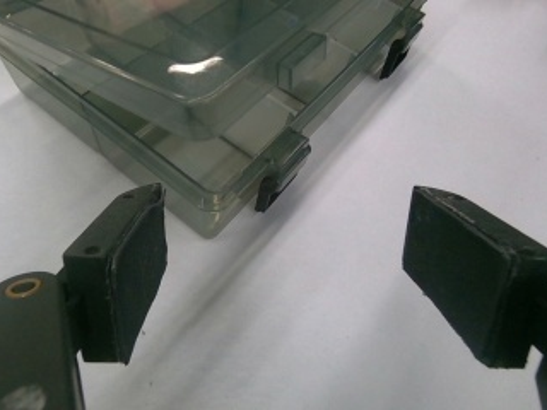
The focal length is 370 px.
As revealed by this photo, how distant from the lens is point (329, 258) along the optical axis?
0.163 m

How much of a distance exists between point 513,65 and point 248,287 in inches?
9.21

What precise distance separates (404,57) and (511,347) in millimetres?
195

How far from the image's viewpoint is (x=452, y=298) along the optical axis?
0.085 metres

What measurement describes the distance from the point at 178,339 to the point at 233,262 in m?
0.037

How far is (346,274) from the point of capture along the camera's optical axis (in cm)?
16.1

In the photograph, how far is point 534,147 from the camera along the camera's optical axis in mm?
218

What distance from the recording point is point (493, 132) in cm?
21.9

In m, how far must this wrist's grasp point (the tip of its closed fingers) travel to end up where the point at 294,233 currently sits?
0.055

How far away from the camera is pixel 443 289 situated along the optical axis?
88 millimetres

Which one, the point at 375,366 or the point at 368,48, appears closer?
the point at 375,366

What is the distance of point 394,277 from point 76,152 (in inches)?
6.05

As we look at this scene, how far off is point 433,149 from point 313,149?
6.7 centimetres

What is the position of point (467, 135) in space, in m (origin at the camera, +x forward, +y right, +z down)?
(0.214, 0.108, -0.039)

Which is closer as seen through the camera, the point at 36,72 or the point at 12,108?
the point at 36,72

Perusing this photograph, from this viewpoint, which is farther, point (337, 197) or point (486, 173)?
point (486, 173)

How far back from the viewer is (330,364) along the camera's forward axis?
0.142 metres

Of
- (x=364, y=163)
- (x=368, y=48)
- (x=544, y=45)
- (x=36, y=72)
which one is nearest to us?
(x=36, y=72)

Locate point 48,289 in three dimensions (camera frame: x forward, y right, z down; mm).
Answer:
(62, -39, 15)

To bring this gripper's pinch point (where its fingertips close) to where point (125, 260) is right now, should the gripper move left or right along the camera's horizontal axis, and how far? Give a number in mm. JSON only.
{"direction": "left", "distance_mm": 31}

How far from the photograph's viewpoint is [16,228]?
144mm

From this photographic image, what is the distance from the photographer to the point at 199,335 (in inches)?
5.43

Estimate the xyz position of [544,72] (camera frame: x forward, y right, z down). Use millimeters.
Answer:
(256, 178, -87)

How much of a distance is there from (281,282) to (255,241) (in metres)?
0.021

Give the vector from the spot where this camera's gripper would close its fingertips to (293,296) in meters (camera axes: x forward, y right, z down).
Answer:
(0.040, 0.006, 0.035)

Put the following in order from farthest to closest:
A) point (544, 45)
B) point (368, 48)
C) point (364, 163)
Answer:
1. point (544, 45)
2. point (364, 163)
3. point (368, 48)

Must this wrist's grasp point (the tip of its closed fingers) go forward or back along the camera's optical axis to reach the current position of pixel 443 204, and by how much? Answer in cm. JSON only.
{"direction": "back", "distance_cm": 2.3}
